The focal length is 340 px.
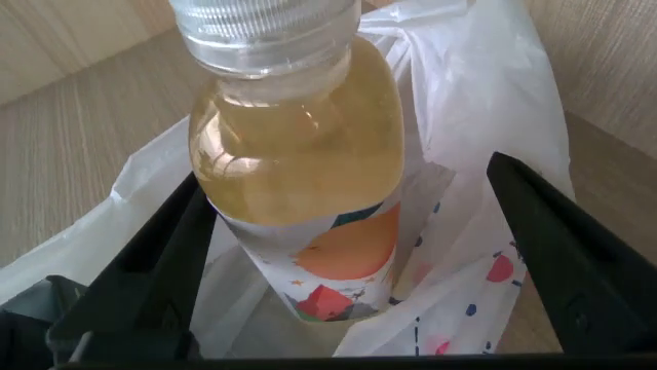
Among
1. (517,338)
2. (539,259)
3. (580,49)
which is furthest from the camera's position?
(580,49)

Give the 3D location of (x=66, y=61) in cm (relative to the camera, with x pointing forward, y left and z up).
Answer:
(41.6, 32.7, 15.4)

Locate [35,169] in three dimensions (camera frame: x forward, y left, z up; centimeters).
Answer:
(32.7, 28.7, 1.5)

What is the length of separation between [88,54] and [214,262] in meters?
0.377

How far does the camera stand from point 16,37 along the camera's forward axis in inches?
14.98

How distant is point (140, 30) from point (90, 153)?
0.201m

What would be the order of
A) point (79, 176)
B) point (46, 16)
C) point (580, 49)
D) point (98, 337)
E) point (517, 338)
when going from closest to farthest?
1. point (98, 337)
2. point (517, 338)
3. point (580, 49)
4. point (79, 176)
5. point (46, 16)

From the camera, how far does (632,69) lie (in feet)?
0.696

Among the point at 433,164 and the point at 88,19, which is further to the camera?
the point at 88,19

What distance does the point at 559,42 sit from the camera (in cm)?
24.0

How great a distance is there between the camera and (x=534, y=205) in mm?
92

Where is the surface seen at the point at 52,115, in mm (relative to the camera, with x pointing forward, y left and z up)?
(379, 313, 78)

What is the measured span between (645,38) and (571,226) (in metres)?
0.199

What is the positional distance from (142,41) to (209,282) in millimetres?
382

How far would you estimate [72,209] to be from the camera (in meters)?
0.287

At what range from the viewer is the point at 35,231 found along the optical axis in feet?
0.914

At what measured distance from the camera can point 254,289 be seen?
0.210 meters

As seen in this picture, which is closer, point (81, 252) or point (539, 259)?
point (539, 259)

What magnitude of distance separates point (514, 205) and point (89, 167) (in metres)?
0.356

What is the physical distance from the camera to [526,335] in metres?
0.186

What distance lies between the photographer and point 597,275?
0.231 ft

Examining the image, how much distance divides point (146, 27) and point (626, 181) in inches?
20.93

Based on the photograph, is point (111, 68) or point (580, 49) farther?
point (111, 68)
